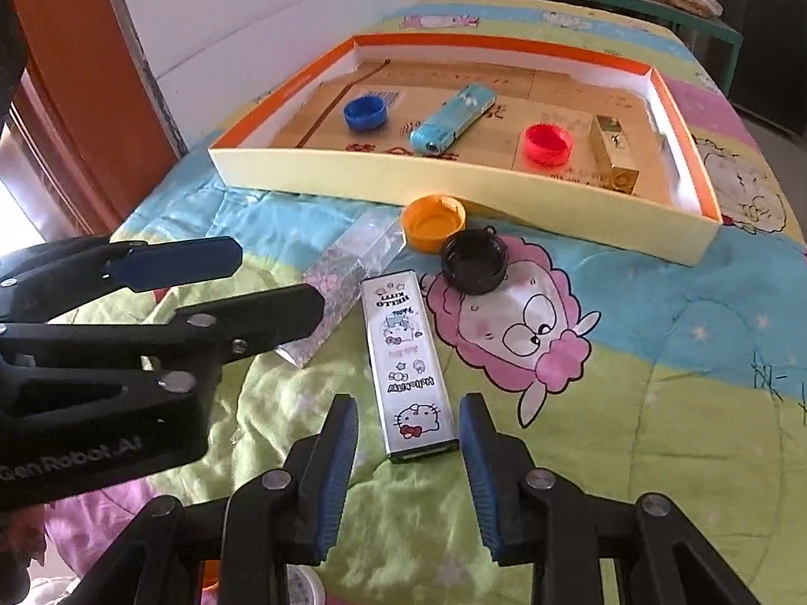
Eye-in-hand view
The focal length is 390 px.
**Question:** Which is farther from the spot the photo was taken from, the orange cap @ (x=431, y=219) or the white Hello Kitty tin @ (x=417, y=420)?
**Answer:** The orange cap, I'd say.

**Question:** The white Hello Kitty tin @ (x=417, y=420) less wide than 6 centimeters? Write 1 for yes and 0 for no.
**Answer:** 1

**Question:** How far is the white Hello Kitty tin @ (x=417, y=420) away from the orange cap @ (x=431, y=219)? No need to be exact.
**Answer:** approx 0.10 meters

